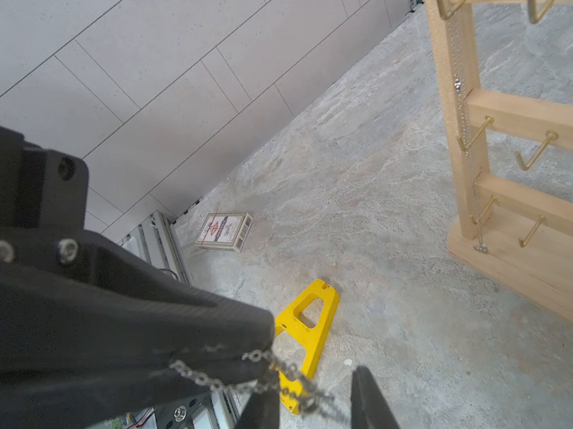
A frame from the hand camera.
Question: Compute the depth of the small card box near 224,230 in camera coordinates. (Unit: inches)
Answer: 22.1

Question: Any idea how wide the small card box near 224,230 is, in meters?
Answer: 0.062

